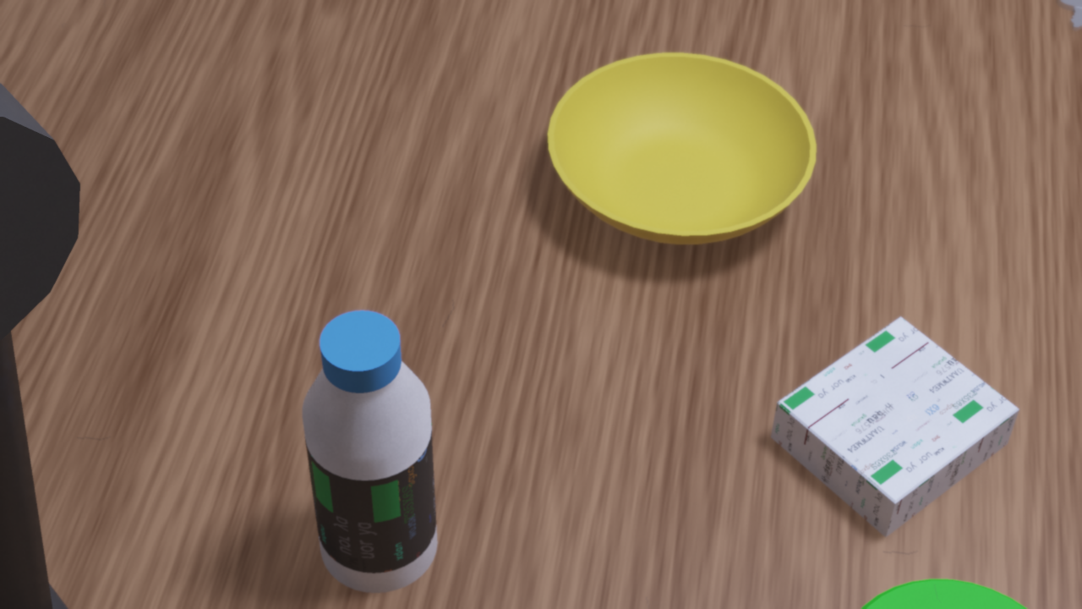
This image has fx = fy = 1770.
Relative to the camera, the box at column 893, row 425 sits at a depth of 0.78 m.
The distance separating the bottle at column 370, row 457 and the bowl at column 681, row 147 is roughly 0.32 m.
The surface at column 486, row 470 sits 0.79 m from the camera.
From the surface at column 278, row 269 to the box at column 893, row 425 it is 0.31 m.
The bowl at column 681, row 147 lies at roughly 0.93 m from the camera.
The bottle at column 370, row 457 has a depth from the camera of 0.68 m.
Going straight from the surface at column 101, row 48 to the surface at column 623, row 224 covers 0.33 m.
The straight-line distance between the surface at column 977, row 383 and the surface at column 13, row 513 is 0.45 m.
